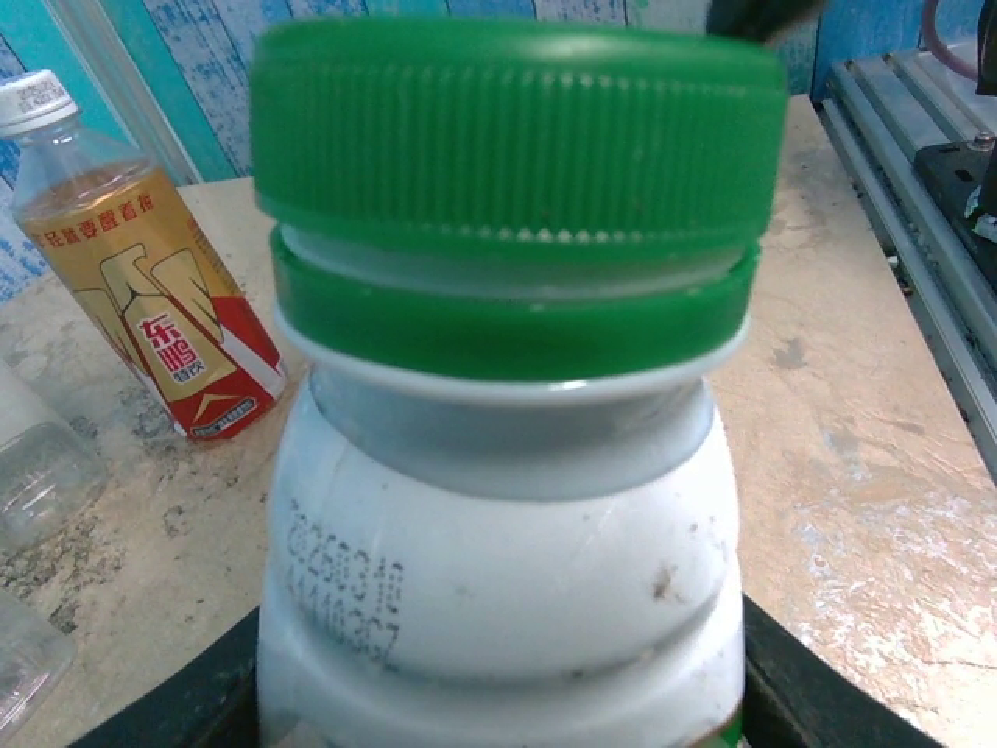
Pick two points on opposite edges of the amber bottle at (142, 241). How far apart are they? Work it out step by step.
Physical span ≈ 6.6 cm
Edge pixels: (72, 296), (186, 207)
Span in pixels = √((186 - 72)² + (296 - 207)²) = 145 px
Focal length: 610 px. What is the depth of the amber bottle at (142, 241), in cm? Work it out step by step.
Depth = focal length · physical span / span in pixels = 610 · 6.6 / 145 = 27.8 cm
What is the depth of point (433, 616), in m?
0.043
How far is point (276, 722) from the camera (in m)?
0.056
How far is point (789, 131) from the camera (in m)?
0.464
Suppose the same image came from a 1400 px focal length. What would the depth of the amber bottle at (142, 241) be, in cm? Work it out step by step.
Depth = focal length · physical span / span in pixels = 1400 · 6.6 / 145 = 63.7 cm
